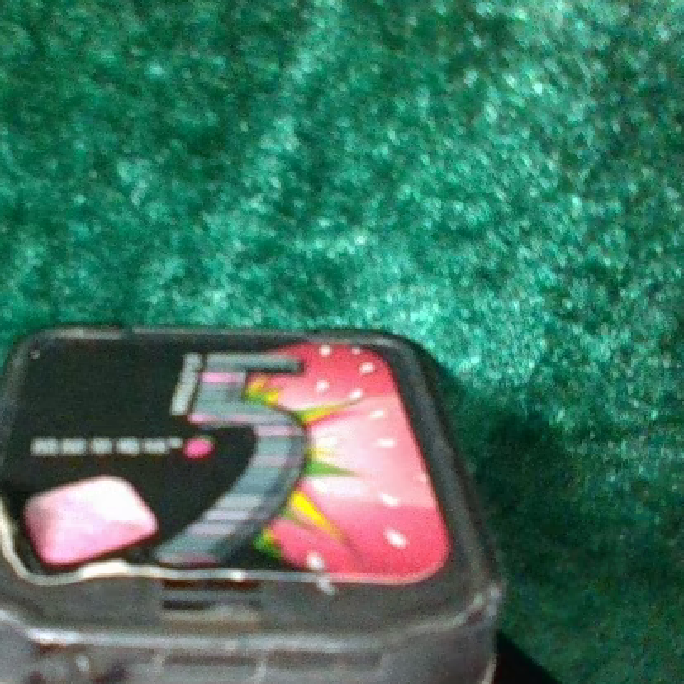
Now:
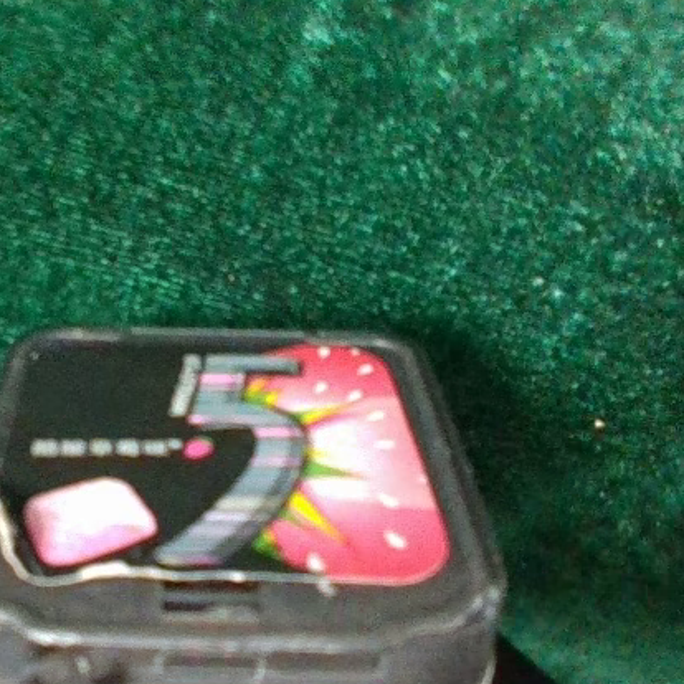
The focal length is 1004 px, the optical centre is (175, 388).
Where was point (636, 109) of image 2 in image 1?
out of view
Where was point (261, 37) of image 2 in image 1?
out of view
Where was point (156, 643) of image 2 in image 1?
moved
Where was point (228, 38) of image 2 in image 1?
out of view
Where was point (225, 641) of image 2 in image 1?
moved
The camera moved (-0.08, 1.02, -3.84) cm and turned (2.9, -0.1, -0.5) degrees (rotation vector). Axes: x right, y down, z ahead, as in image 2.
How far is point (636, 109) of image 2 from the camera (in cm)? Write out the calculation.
Same point in image 1: out of view, so can't triangulate
Depth: about 12.5 cm
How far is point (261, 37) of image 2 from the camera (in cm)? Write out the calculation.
Same point in image 1: out of view, so can't triangulate
Depth: about 12.4 cm
